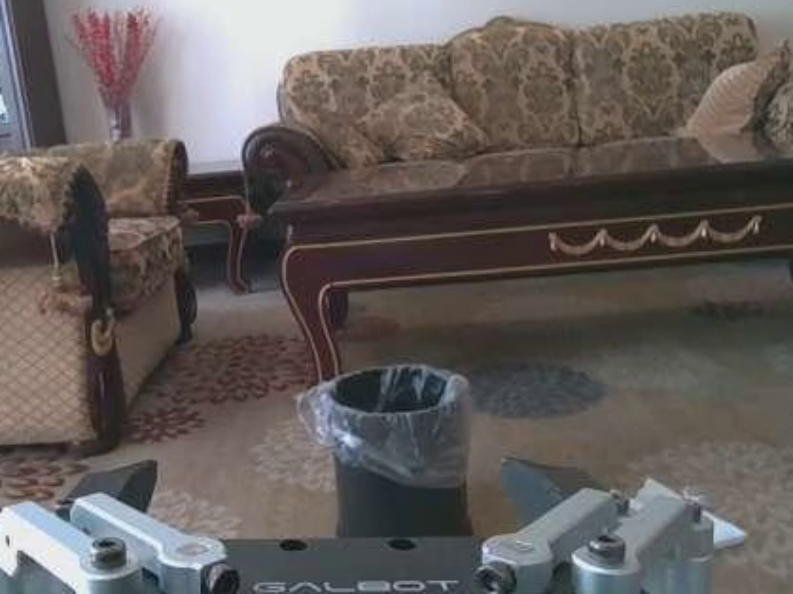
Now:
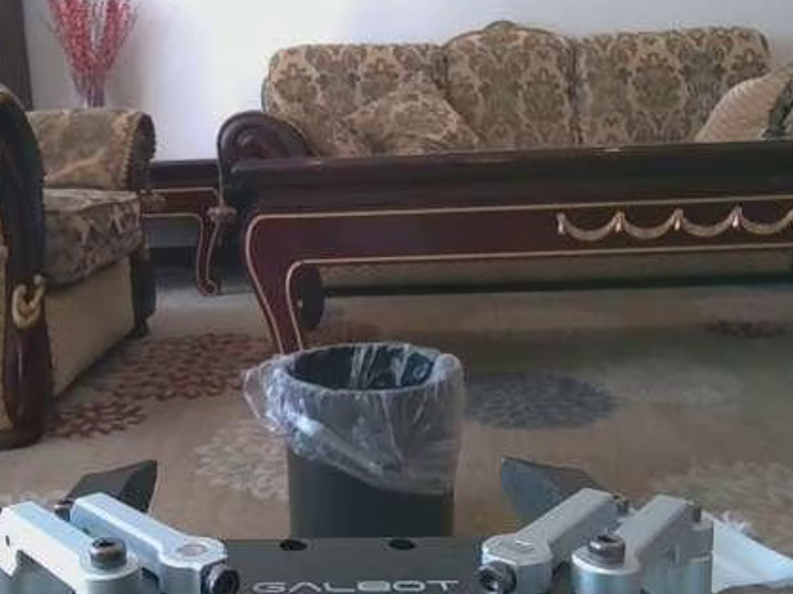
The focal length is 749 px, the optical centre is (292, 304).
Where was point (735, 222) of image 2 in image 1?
[703, 232]
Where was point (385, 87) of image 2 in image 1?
[393, 89]
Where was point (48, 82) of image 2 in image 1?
[76, 96]
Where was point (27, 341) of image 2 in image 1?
[105, 365]
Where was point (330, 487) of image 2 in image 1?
[368, 486]
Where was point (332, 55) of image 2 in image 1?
[342, 61]
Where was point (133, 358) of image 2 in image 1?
[183, 363]
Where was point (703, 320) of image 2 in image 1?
[691, 302]
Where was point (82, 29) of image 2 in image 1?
[106, 47]
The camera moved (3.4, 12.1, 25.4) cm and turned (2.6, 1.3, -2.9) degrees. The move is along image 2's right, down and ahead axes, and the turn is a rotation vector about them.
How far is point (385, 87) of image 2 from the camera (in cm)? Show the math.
In image 1: (393, 89)
Lens distortion: small
Corrected for the turn = (393, 89) rotated by (-2.6, -1.3, 2.9) degrees = (384, 131)
Disparity in y = 131 - 87 = 44 px
Pixels from centre = 131 - 304 = -173 px
Depth = (focal length × move down - pixels from centre × move ahead) / disparity = (749 × 12.1 - (-173) × 25.4) / 44 = (9062.9 - (-4394.2)) / 44 = 13457.1 / 44 = 305.8 cm
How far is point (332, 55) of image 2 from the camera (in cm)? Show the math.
In image 1: (342, 61)
Lens distortion: small
Corrected for the turn = (342, 61) rotated by (-2.6, -1.3, 2.9) degrees = (336, 101)
Disparity in y = 101 - 55 = 46 px
Pixels from centre = 101 - 304 = -203 px
Depth = (focal length × move down - pixels from centre × move ahead) / disparity = (749 × 12.1 - (-203) × 25.4) / 46 = (9062.9 - (-5156.2)) / 46 = 14219.1 / 46 = 309.1 cm
